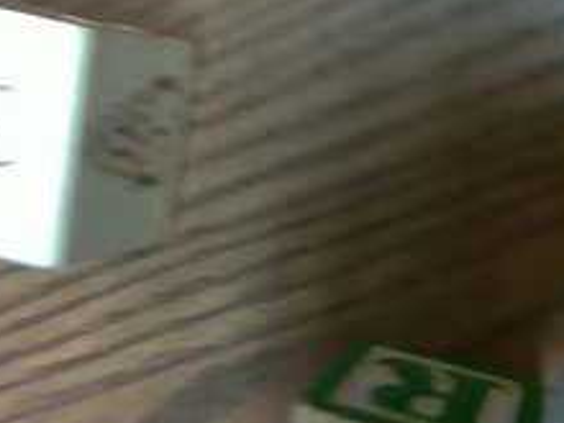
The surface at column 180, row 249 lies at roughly 0.137 meters from the camera.
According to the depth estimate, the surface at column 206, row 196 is 0.134 meters from the camera.
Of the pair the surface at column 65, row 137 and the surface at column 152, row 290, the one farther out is the surface at column 152, row 290.
